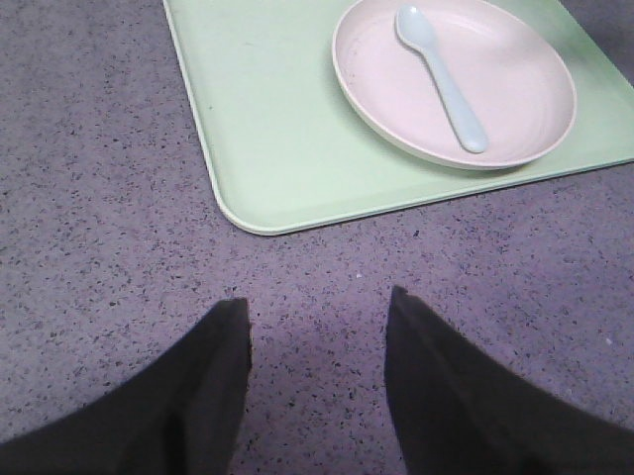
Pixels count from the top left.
Could you estimate how far the surface at (372, 218) is from the camera?
A. 13 inches
B. 7 inches
C. 50 inches
D. 26 inches
A
Please determine how far apart the surface at (480, 107) and the surface at (377, 392) are.
A. 17 inches
B. 10 inches
C. 6 inches
D. 30 inches
B
Nearer to camera: the surface at (480, 107), or the surface at (9, 429)?
A. the surface at (480, 107)
B. the surface at (9, 429)
B
how far away is the surface at (372, 218) from the surface at (354, 32)
A. 2 inches
B. 7 inches
C. 1 inch
D. 4 inches
B
is the surface at (354, 32) nearer to camera compared to the surface at (377, 392)
A. No
B. Yes
A
I want to know how far the surface at (53, 354) is from the camera.
A. 23 inches
B. 10 inches
C. 35 inches
D. 15 inches
B
